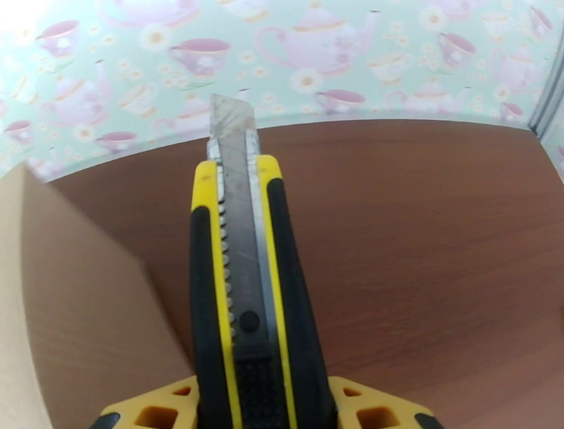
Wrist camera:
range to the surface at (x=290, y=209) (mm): 284
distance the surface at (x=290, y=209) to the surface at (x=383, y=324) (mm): 137
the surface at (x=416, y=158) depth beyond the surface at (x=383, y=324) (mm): 75
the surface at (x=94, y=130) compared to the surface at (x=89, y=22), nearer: surface at (x=89, y=22)
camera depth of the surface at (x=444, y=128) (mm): 318
